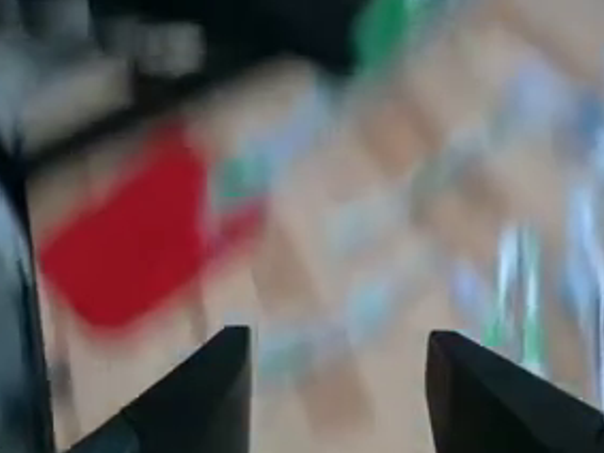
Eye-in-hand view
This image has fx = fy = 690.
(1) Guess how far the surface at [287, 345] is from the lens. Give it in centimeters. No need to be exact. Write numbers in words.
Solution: Fifty-two centimetres.
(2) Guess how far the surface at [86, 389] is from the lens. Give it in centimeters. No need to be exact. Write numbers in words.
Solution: Fifty-five centimetres.
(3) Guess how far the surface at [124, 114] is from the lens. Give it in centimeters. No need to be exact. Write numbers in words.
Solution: Seventy-eight centimetres.
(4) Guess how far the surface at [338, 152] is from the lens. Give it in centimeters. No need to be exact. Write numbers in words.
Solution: Sixty-four centimetres.
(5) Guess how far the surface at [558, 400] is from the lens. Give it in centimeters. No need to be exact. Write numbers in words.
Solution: Eight centimetres.
